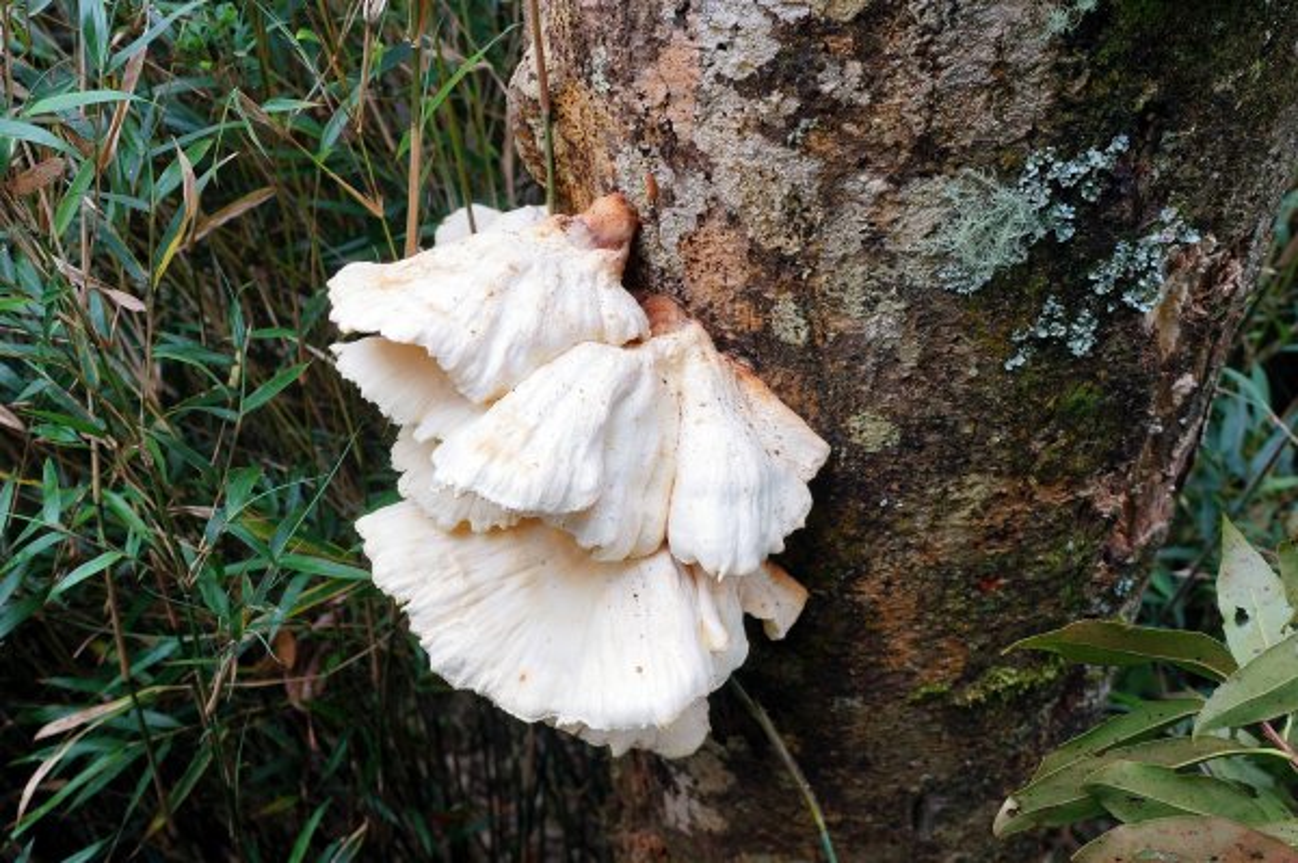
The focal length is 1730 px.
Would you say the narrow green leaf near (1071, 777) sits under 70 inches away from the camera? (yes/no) Yes
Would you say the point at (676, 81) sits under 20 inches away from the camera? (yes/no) No
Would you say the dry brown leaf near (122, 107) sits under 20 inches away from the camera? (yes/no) No
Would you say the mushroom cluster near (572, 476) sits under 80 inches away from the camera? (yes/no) Yes
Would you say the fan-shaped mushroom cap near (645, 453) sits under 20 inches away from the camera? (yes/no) No
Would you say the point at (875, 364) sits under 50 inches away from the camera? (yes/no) Yes
